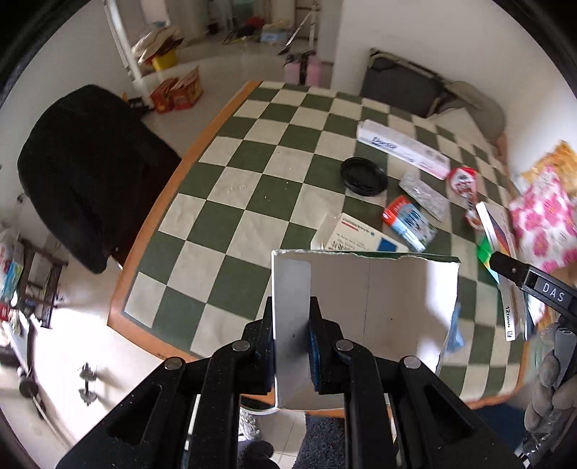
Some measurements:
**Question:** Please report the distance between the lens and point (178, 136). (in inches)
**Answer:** About 54.9 inches.

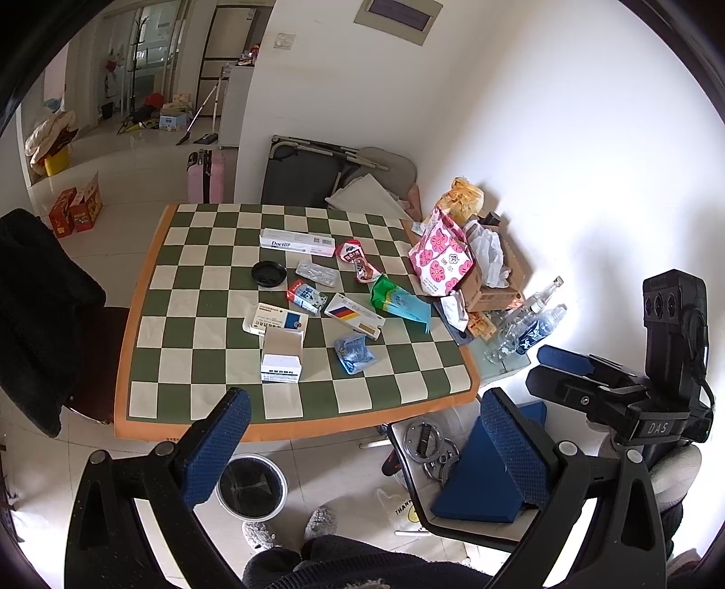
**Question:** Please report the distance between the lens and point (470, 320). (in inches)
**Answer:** About 33.1 inches.

